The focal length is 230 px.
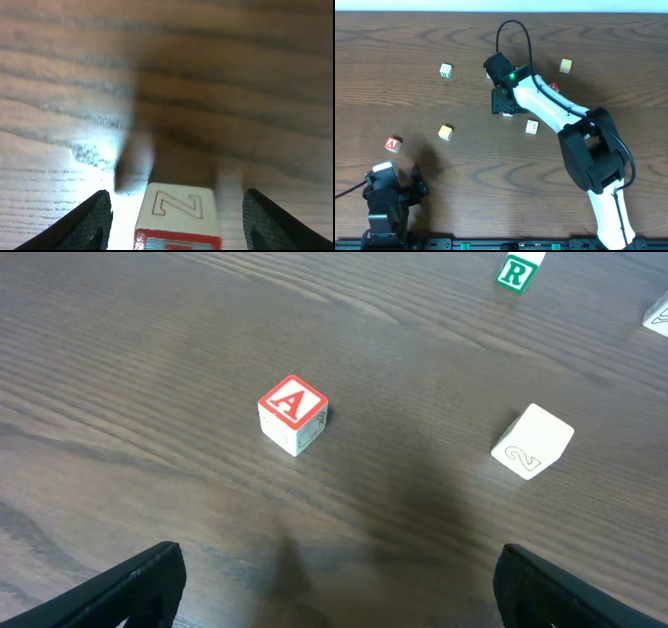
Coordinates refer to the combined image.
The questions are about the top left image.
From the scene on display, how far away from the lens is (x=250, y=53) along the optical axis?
0.09 m

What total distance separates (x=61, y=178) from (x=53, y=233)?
0.152 ft

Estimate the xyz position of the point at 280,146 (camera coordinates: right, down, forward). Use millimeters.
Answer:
(49, 9, 95)

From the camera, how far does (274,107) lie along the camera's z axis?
0.09m

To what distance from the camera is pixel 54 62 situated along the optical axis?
93mm

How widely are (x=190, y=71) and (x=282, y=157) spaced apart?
54mm

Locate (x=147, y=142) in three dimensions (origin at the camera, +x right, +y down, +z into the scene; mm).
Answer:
(-8, 8, 99)

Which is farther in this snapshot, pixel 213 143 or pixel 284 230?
pixel 213 143

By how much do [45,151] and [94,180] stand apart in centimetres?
2.5

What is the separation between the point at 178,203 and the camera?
0.09 meters

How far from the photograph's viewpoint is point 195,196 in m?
0.09

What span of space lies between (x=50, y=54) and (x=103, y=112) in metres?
0.03

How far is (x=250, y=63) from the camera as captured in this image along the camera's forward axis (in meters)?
0.09

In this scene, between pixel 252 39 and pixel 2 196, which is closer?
pixel 252 39

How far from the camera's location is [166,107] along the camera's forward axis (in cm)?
9.4

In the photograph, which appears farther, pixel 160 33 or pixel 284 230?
pixel 160 33

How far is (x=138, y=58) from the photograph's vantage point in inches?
3.54
